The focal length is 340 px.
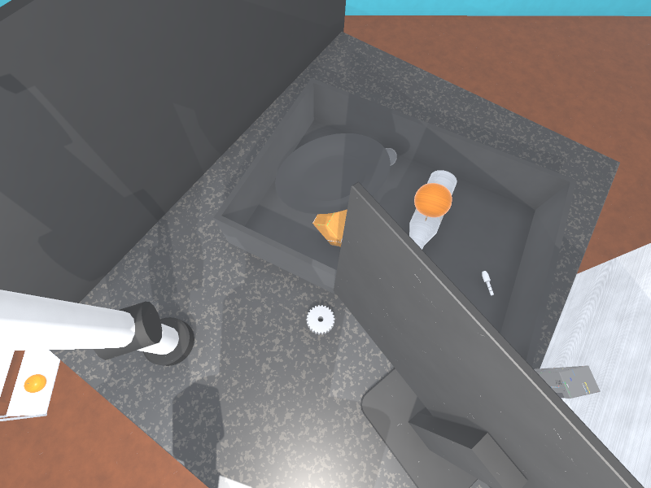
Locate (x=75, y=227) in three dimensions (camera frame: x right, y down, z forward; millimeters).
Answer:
(-430, -29, 579)

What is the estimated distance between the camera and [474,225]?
2.511 ft

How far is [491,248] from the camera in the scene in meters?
0.745

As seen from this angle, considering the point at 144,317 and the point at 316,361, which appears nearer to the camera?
the point at 144,317

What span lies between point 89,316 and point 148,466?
137.4 cm

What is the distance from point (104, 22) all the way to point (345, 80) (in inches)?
24.20

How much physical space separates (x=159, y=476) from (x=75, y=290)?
1.120 metres

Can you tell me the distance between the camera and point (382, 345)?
0.542 metres

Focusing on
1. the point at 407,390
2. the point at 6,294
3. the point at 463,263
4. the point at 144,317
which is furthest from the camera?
the point at 463,263

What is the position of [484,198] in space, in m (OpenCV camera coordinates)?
(0.374, -0.108, 0.794)

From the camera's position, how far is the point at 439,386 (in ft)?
1.364

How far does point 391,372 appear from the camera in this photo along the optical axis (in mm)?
635

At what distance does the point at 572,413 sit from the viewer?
0.731ft

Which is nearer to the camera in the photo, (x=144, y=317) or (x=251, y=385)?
(x=144, y=317)

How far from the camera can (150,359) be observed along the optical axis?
612mm

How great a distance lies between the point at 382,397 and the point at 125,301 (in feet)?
1.776

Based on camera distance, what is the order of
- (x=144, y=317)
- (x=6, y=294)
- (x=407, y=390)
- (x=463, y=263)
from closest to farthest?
(x=6, y=294) < (x=144, y=317) < (x=407, y=390) < (x=463, y=263)

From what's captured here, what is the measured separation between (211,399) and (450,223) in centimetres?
61.3

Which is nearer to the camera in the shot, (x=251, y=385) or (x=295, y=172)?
(x=251, y=385)

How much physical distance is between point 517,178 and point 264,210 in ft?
1.832

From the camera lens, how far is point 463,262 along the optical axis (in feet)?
2.398

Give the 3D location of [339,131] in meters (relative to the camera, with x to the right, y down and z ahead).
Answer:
(0.036, -0.287, 0.860)

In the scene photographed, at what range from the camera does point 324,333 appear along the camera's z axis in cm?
66.6
